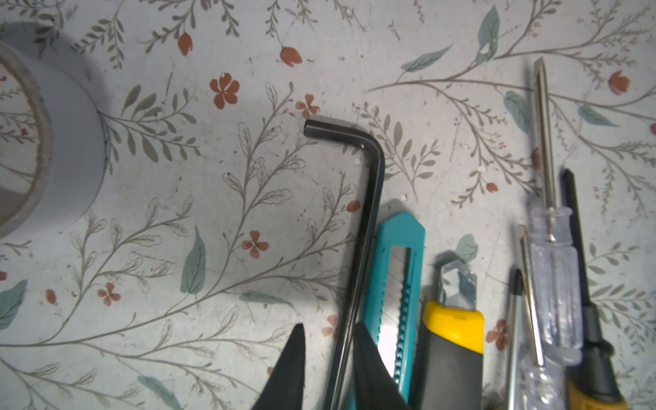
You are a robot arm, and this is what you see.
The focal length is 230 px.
Q1. How far off is the black L-shaped steel hex key located at (x=360, y=248) from whoever took this picture (inches)?
A1. Its depth is about 5 in.

Q2. How far off is the teal plastic utility knife located at (x=400, y=270) from whoever took this picture (inches)?
A2. Its depth is about 5 in.

Q3. How far off is the surface at (x=89, y=210) from whoever took this picture (inches)?
A3. Its depth is about 5 in.

Q4. How far off is the surface at (x=417, y=285) from whoever took this picture (inches)?
A4. Its depth is about 5 in.

Q5. How far off is the surface at (x=92, y=150) from whoever took this picture (inches)?
A5. Its depth is about 5 in.

Q6. How far off is the surface at (x=398, y=195) from whoever took this picture (inches)?
A6. Its depth is about 5 in.

Q7. In this photo, does the surface at (x=494, y=174) lie less than 2 in from the point the shot was taken from? True or false?
A7. false

Q8. The surface at (x=524, y=119) — depth (inches)?
A8. About 5 in.

